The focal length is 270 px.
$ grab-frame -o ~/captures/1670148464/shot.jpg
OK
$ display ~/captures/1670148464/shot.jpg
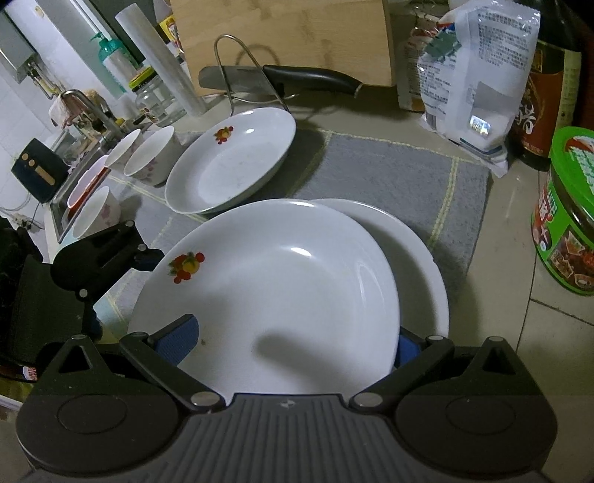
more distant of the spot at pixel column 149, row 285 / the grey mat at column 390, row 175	grey mat at column 390, row 175
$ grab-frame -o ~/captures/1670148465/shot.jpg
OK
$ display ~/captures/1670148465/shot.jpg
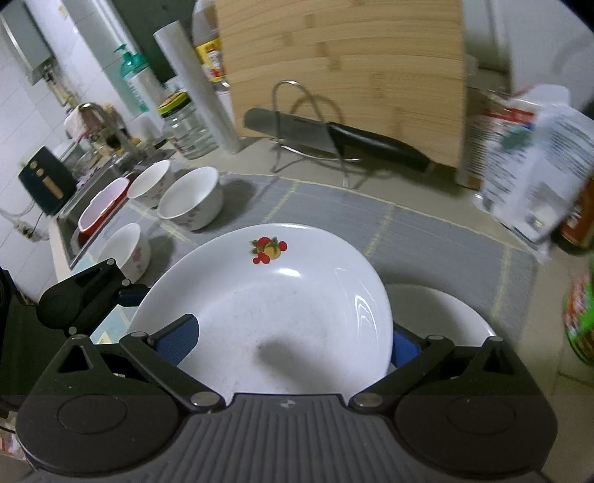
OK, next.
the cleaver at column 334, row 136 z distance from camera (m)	0.303
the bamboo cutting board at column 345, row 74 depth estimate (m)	0.262
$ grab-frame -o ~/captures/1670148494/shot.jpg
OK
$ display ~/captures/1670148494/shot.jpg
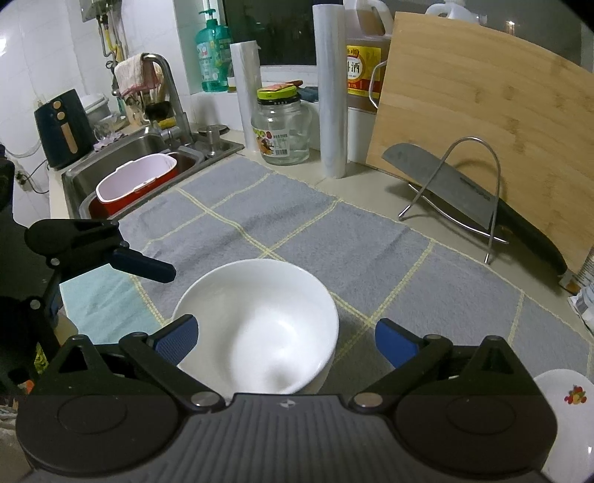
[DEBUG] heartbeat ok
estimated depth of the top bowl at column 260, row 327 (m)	0.208
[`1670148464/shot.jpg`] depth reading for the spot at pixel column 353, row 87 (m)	0.232
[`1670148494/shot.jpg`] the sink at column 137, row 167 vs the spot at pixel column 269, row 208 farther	sink at column 137, row 167
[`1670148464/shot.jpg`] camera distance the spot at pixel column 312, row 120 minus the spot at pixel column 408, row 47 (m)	0.116
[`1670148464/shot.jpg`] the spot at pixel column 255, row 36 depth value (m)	0.271
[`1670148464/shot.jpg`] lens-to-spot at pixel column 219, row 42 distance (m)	0.306
